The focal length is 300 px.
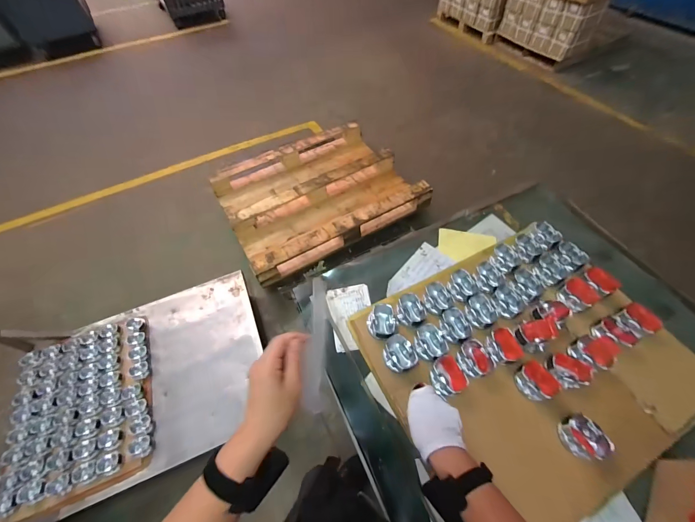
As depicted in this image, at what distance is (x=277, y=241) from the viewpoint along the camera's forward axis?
171.1cm

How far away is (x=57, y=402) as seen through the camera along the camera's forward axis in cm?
117.1

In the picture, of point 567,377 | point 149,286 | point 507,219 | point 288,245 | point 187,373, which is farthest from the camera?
point 149,286

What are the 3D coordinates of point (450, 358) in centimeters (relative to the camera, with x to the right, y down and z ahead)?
(20.6, 19.5, 59.4)

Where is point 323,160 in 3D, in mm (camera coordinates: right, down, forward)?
(-164, -685, 2013)

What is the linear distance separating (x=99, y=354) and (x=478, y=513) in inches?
60.20

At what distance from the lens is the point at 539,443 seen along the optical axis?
1.768 ft

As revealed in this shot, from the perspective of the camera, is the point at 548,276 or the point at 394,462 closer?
the point at 394,462

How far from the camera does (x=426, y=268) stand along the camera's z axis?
77.9 cm

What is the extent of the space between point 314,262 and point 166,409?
2.859 feet

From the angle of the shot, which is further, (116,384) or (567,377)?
(116,384)

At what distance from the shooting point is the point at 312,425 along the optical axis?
123.4 centimetres

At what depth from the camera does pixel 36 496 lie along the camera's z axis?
3.318 ft

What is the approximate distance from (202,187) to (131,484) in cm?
166.2

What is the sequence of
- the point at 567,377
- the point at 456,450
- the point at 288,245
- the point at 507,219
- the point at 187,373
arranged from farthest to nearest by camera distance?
the point at 288,245 > the point at 187,373 > the point at 507,219 > the point at 567,377 > the point at 456,450

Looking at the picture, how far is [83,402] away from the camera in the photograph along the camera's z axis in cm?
116.9

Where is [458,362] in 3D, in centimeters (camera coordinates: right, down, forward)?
(23.1, 21.0, 61.5)

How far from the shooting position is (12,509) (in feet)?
3.281

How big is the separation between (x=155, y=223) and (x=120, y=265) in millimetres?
345

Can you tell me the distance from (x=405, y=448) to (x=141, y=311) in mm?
1369

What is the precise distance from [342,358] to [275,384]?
0.304 metres

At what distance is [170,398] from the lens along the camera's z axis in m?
1.178
